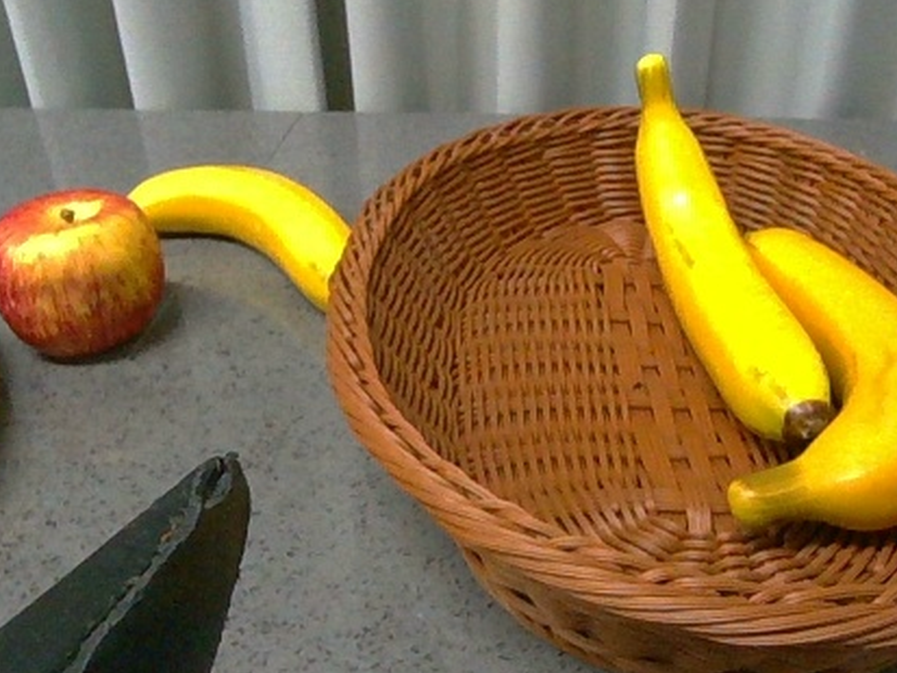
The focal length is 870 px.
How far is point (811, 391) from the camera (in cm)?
29.3
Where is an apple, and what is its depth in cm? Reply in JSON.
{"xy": [72, 257], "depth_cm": 35.6}
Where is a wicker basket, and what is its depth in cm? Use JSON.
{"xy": [515, 372], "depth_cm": 35.2}
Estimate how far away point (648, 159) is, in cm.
39.2
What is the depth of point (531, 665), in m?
0.25
